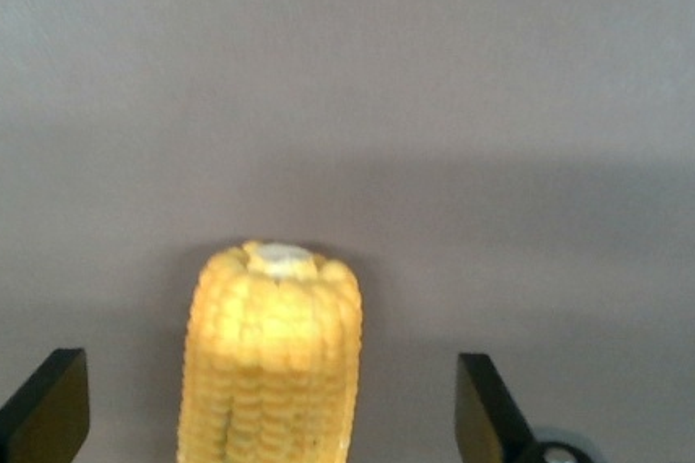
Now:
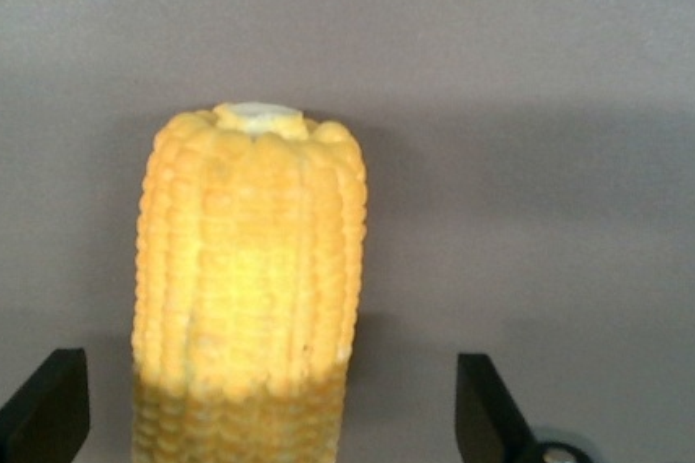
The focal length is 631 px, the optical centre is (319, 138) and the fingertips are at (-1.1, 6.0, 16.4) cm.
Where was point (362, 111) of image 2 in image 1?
[360, 243]
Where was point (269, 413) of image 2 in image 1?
out of view
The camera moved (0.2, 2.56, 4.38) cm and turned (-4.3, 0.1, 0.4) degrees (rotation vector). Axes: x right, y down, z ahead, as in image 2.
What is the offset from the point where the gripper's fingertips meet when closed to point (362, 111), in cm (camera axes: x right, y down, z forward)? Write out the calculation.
In image 1: (360, 243)
Lens distortion: small
Without the rotation = (360, 243) rotated by (4.3, -0.1, -0.4) degrees = (359, 195)
Shift in y = 195 - 111 = 84 px
Pixels from centre = 195 - 138 = 57 px
Depth = (focal length · move down - pixels from centre · move ahead) / shift = (631 · 2.56 - 57 · 4.38) / 84 = (1615.36 - 249.66) / 84 = 1365.7 / 84 = 16.3 cm
Right of the camera = (x - centre x) · depth / focal length = (362 - 319) · 16.3 / 631 = 1.1 cm
Down from the camera = (y - centre y) · depth / focal length = (111 - 138) · 16.3 / 631 = -0.7 cm
Offset = (right, down, depth) - fingertips = (1.1, -0.7, 16.3) - (-1.1, 6.0, 16.4) = (2.2, -6.7, -0.1) cm
Between the fingers? no
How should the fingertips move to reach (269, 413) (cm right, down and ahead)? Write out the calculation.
In image 1: out of view, so can't triangulate
Estimated depth ≈ 12.9 cm
Right of the camera = (x - centre x) · depth / focal length = (269 - 319) · 12.9 / 631 = -1.0 cm
Down from the camera = (y - centre y) · depth / focal length = (413 - 138) · 12.9 / 631 = 5.6 cm
Offset = (right, down, depth) - fingertips = (-1.0, 5.6, 12.9) - (-1.1, 6.0, 16.4) = (0.1, -0.4, -3.5) cm
Between the fingers? maybe
